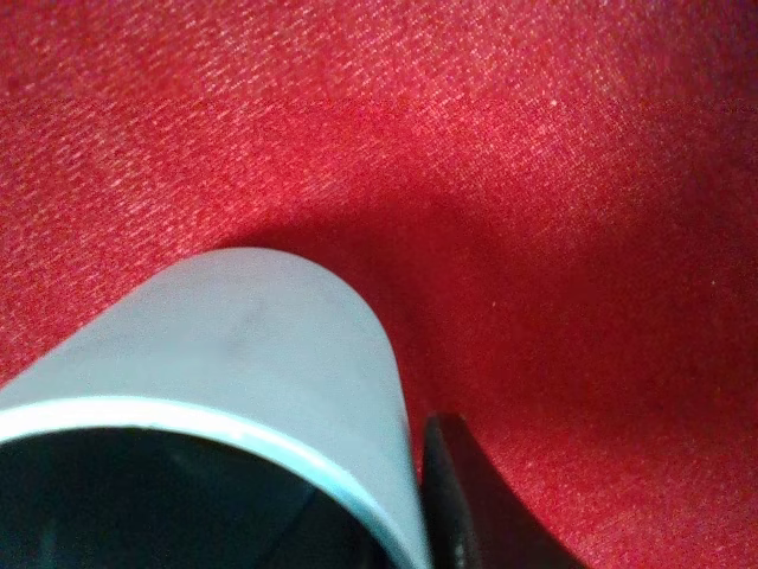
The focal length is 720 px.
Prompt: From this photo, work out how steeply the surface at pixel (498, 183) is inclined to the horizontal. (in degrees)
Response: 0

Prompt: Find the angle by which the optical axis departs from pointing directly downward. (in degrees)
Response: 12

